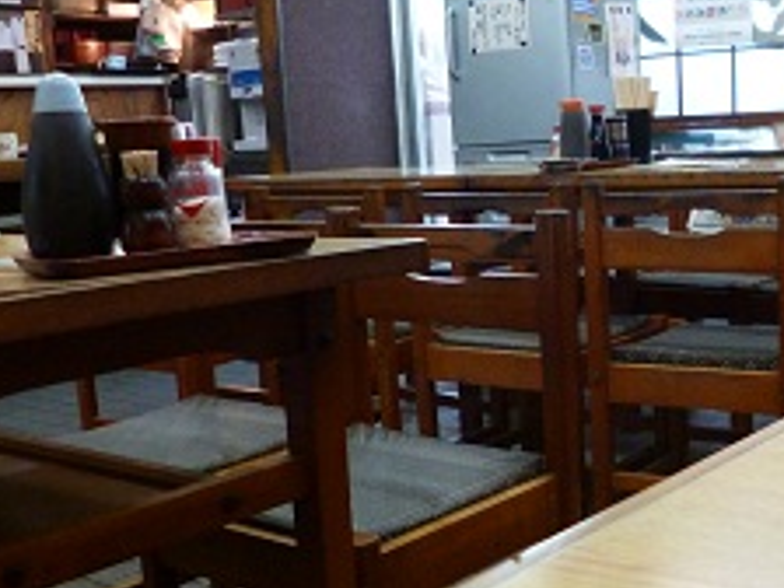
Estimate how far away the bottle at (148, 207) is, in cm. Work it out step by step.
Opposite edges: (137, 150), (150, 251)
Actual span ~ 10.0 cm
Span in the image = sqrt((150 - 137)**2 + (251 - 150)**2) = 102 px
Focal length ~ 1150 px
Depth = focal length * actual span / span in the image = 1150 * 10.0 / 102 = 112.7 cm
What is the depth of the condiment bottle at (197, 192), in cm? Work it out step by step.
Opposite edges: (190, 137), (206, 247)
Actual span ~ 11.4 cm
Span in the image = sqrt((206 - 190)**2 + (247 - 137)**2) = 111 px
Depth = focal length * actual span / span in the image = 1150 * 11.4 / 111 = 118.1 cm
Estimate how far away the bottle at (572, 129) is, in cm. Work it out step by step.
Opposite edges: (575, 98), (575, 160)
Actual span ~ 18.2 cm
Span in the image = 160 - 98 = 62 px
Depth = focal length * actual span / span in the image = 1150 * 18.2 / 62 = 337.6 cm
